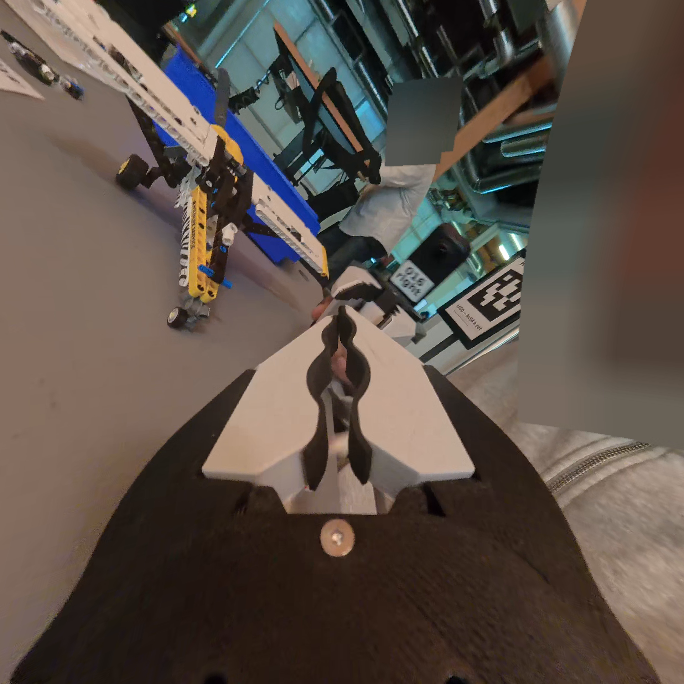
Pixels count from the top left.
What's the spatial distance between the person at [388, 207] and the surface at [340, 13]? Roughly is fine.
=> It's about 5.17 metres.
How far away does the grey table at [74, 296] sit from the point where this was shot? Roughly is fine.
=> I'd say 0.16 metres.
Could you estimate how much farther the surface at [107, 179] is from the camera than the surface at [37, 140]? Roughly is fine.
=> 0.04 metres more distance.
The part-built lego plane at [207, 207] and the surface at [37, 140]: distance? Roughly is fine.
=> My estimate is 0.12 metres.
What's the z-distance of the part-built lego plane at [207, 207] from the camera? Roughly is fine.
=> Approximately 0.23 metres.
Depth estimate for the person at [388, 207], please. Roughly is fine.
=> That's 1.96 metres.
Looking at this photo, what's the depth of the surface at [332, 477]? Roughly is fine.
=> Somewhere near 0.24 metres.
